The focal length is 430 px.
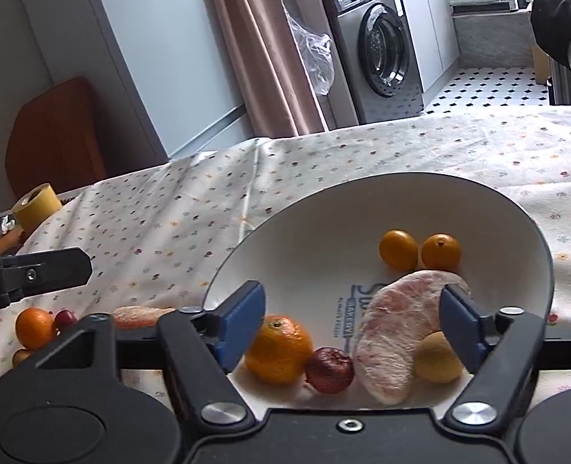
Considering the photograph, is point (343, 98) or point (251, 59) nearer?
point (251, 59)

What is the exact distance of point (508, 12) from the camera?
206.3 centimetres

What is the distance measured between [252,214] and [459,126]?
23.4 centimetres

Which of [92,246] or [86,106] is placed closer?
[92,246]

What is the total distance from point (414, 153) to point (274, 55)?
3.243ft

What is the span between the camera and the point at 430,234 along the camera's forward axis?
0.284 meters

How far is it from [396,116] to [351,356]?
6.127 feet

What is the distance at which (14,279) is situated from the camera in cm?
16.2

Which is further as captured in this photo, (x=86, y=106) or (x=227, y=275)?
(x=86, y=106)

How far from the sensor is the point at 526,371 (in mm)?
65

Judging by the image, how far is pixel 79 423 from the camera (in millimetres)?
56

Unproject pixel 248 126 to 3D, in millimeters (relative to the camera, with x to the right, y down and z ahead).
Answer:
(-120, -328, 1319)

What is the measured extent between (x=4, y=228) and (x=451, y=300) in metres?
0.799

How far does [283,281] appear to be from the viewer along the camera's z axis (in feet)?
0.991

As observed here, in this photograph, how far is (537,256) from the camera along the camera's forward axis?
203 mm

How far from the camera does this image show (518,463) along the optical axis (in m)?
0.045

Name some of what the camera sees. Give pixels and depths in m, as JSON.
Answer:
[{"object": "larger pomelo segment", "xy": [398, 340], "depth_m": 0.216}, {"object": "yellowish fruit", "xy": [438, 360], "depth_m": 0.194}, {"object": "small dark red fruit", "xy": [331, 370], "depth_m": 0.211}, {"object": "mandarin", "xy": [279, 349], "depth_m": 0.223}]

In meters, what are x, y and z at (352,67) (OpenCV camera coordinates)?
(0.262, -0.665, 1.630)
